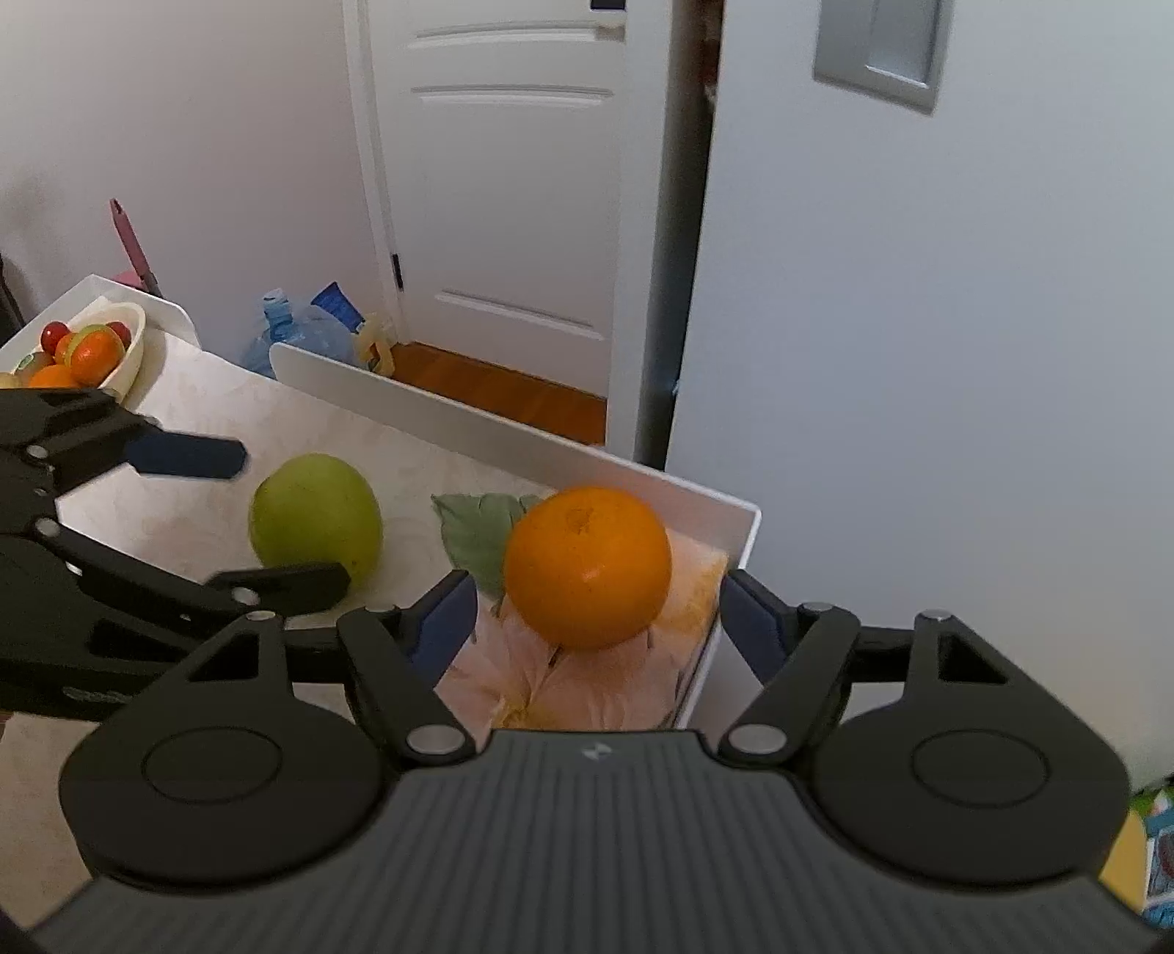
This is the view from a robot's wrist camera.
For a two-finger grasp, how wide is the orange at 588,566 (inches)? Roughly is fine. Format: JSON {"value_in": 2}
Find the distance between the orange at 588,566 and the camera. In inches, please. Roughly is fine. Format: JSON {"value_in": 7}
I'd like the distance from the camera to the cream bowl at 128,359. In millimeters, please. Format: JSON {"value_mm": 264}
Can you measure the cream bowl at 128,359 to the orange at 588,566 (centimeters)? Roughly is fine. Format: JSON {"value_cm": 34}
